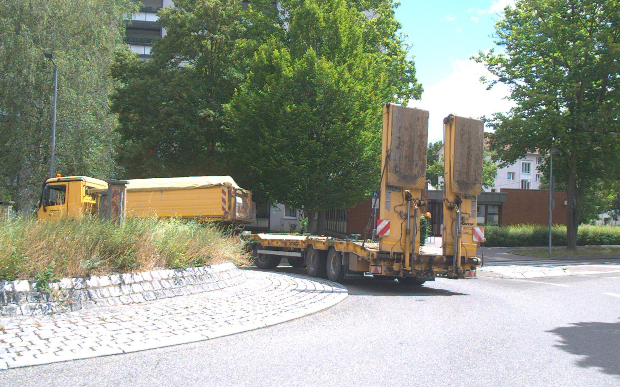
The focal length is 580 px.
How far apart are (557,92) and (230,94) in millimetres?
17218

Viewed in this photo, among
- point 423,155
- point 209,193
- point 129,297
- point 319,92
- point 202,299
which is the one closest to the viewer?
point 129,297

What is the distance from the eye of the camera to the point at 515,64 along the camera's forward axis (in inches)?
1251

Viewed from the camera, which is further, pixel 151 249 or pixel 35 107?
pixel 35 107

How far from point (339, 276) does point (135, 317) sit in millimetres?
6253

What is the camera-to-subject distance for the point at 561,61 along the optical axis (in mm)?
30820

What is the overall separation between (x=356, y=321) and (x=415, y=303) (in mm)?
2658

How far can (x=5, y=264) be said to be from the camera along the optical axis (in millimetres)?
7239

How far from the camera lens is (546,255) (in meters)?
28.1

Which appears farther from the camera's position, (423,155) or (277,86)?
(277,86)

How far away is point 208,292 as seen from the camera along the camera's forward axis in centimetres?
940

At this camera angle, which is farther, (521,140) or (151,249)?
(521,140)

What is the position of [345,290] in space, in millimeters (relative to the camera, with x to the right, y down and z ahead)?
(702, 1796, 11357)

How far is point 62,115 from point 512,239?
2648 centimetres

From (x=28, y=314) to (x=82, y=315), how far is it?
1.95 ft

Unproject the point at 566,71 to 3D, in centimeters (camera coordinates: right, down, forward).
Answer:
(1365, -620, 3087)

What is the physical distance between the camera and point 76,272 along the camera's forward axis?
775cm

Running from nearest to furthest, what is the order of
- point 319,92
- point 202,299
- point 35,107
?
point 202,299 < point 319,92 < point 35,107

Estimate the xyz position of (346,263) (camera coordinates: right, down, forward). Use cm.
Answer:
(77, 142, 1240)

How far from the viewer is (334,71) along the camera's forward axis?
23783 mm

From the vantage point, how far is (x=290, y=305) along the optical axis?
28.7 feet

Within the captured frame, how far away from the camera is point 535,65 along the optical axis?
3316cm

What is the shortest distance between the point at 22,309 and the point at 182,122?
20.4 metres
